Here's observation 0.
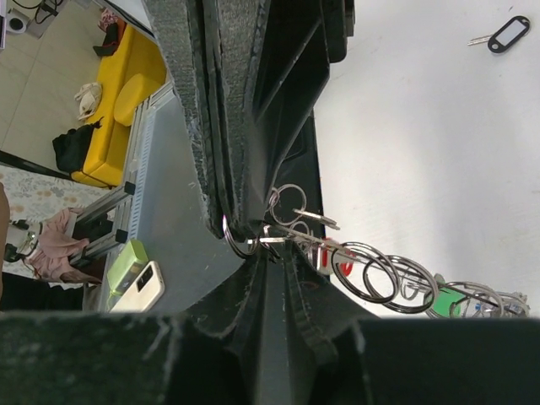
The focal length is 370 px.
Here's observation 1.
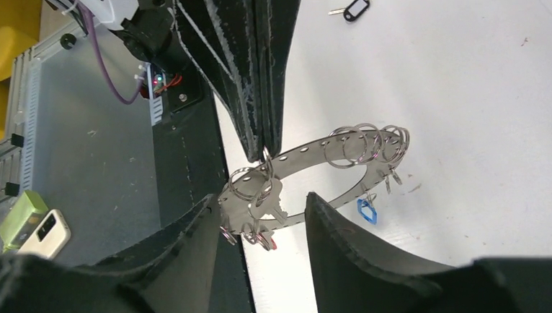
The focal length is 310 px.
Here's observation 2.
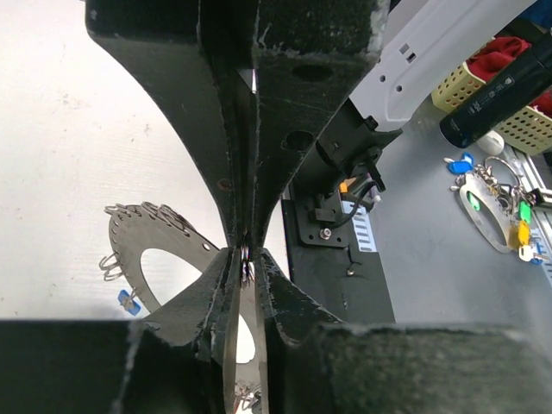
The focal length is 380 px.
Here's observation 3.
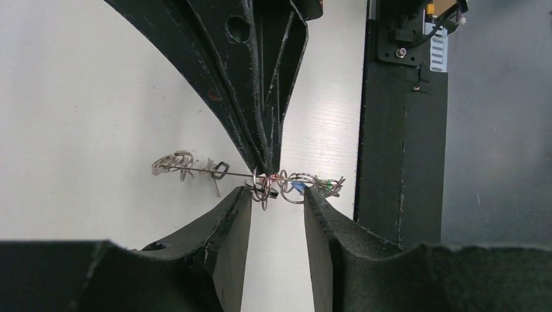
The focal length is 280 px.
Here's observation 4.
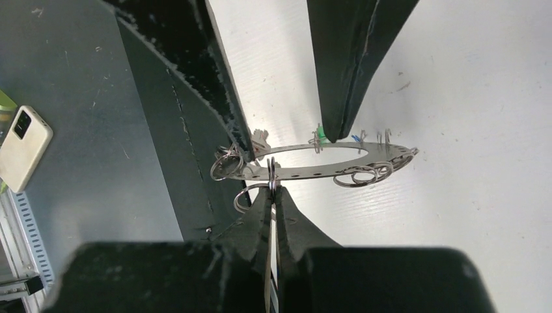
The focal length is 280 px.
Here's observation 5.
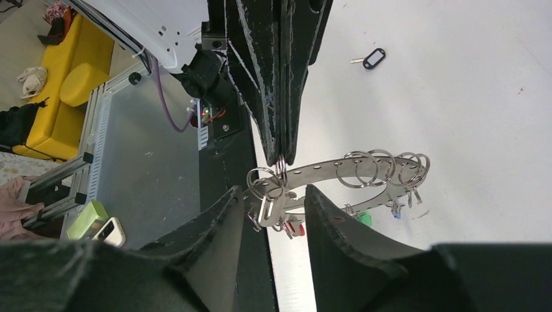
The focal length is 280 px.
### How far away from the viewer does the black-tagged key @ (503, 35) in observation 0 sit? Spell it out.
thirty-nine centimetres

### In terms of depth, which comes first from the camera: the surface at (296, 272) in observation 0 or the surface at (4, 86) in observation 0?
the surface at (296, 272) in observation 0

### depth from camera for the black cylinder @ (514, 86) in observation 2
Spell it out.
sixty centimetres

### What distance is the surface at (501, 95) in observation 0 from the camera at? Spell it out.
thirty-eight centimetres

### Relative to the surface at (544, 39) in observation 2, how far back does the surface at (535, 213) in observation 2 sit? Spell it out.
thirteen centimetres

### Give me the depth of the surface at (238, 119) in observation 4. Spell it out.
ten centimetres

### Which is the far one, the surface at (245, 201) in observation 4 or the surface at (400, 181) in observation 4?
the surface at (245, 201) in observation 4

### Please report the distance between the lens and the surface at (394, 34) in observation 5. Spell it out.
fifty centimetres

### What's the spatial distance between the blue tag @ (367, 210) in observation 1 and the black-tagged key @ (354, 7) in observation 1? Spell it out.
thirty centimetres

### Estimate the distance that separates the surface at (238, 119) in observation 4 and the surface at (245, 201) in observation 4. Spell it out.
thirty-two centimetres

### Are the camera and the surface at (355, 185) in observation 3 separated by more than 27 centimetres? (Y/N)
Y

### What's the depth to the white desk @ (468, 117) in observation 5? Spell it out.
forty centimetres

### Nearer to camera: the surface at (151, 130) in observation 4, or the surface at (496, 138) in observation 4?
the surface at (496, 138) in observation 4

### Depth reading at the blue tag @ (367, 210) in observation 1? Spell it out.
thirty-eight centimetres

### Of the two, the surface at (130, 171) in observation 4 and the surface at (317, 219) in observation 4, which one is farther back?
the surface at (130, 171) in observation 4

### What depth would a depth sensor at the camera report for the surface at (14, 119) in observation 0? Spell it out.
two hundred thirty-nine centimetres

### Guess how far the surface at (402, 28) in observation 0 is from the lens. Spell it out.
fifty-one centimetres

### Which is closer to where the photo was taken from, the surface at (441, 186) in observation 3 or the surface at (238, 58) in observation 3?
the surface at (238, 58) in observation 3

